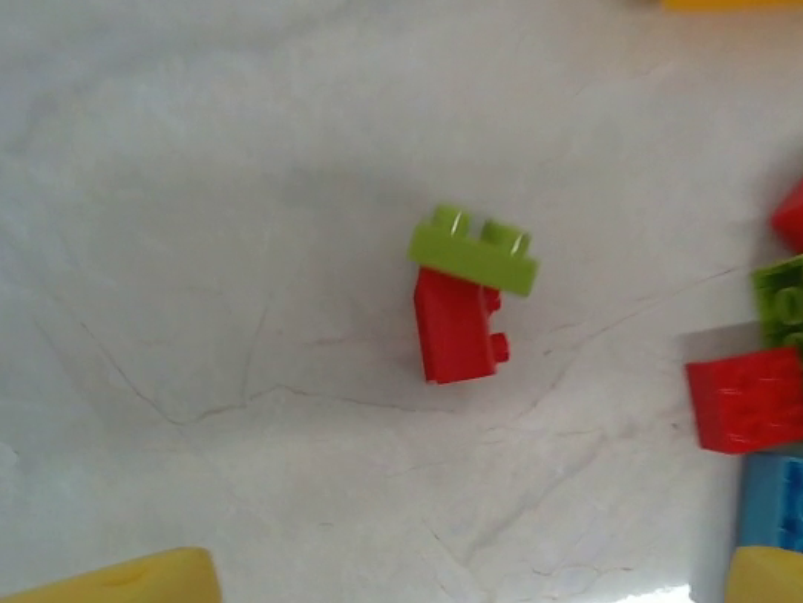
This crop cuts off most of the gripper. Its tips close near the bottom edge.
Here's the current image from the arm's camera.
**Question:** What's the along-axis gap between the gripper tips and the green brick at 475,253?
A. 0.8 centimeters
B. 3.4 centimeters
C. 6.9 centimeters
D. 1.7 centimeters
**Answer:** C. 6.9 centimeters

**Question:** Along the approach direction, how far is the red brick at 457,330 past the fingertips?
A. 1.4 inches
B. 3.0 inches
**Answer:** B. 3.0 inches

